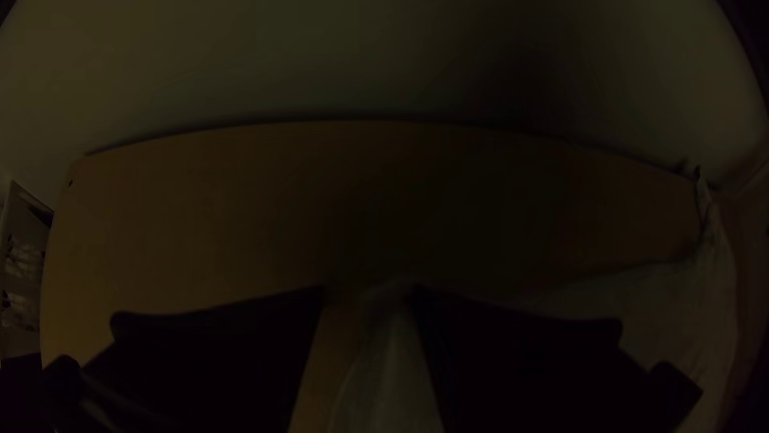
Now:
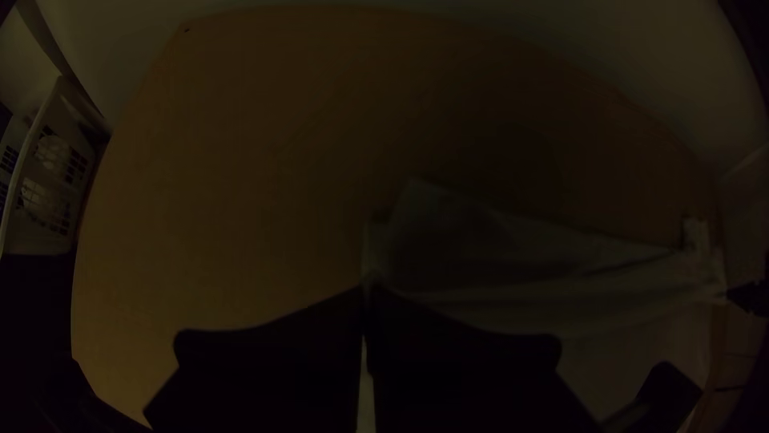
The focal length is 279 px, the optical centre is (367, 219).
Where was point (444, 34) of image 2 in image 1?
[388, 169]
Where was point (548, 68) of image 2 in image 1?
[582, 187]
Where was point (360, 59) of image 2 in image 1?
[224, 292]
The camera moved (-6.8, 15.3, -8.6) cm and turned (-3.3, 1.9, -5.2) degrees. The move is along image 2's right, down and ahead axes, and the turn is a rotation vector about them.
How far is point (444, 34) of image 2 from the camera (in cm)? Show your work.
Match in image 1: (388, 169)
Lens distortion: too large to triangulate
Depth by eye ≈ 22.3 cm
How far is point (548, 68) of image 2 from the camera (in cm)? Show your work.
Match in image 1: (582, 187)
Lens distortion: too large to triangulate
Depth by eye ≈ 22.5 cm
